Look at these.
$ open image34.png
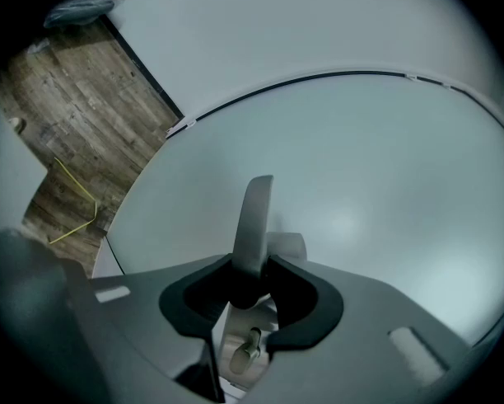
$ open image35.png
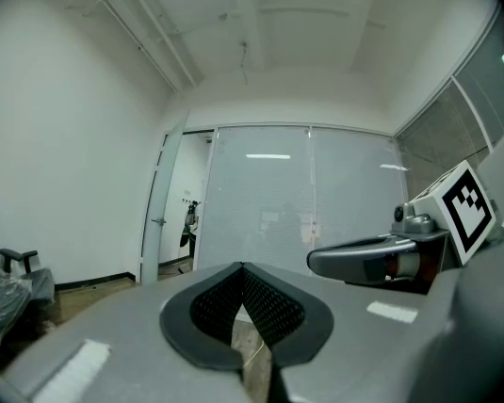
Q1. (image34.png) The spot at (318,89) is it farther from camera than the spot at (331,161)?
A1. Yes.

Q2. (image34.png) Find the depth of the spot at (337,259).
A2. 0.124 m.

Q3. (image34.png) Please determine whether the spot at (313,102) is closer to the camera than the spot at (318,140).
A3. No.

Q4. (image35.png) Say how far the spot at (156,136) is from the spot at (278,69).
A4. 2.278 m.

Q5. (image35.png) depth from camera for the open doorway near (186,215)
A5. 1.624 m.

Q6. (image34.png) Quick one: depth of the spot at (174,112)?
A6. 0.831 m.

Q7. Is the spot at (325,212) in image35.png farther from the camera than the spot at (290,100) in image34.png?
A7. Yes.

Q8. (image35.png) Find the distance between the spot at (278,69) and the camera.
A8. 1.796 m.

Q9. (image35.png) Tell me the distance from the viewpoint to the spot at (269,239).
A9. 1.432 m.

